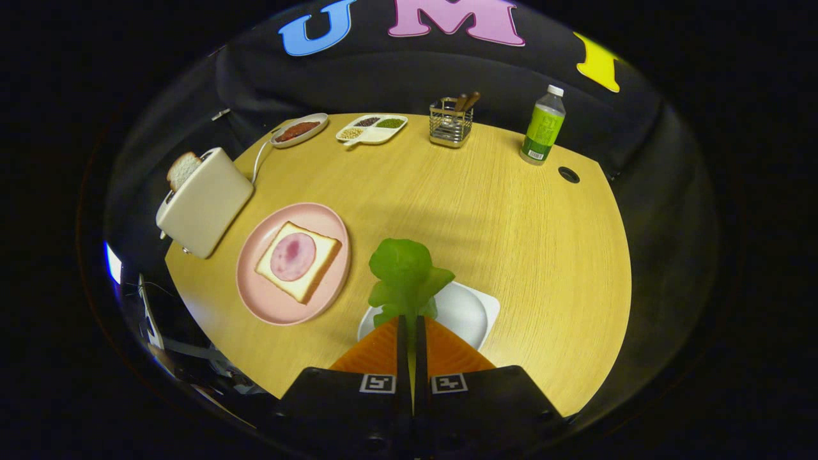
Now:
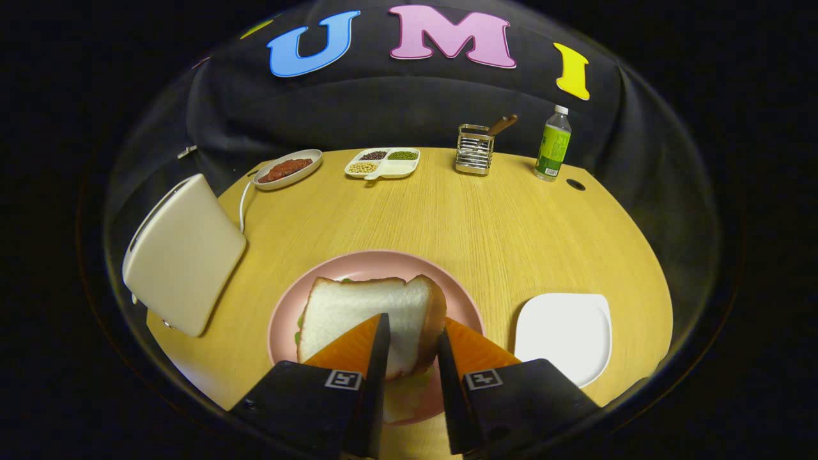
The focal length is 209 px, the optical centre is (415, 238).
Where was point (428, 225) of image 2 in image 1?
[372, 189]
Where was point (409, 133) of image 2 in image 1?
[411, 102]
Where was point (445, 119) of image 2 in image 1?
[444, 90]
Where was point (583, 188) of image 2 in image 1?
[576, 179]
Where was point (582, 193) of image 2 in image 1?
[570, 185]
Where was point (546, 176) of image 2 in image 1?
[530, 158]
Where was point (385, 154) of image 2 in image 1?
[376, 121]
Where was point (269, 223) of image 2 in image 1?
[271, 177]
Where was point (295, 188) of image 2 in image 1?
[299, 147]
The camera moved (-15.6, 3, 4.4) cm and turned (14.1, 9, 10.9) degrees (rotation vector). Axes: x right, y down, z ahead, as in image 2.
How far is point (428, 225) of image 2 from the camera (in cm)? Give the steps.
Same point in image 1: (372, 189)
Lens distortion: too large to triangulate
Depth ≈ 29.7 cm
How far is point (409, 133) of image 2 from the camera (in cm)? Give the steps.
Same point in image 1: (411, 102)
Lens distortion: too large to triangulate
Depth ≈ 54.2 cm
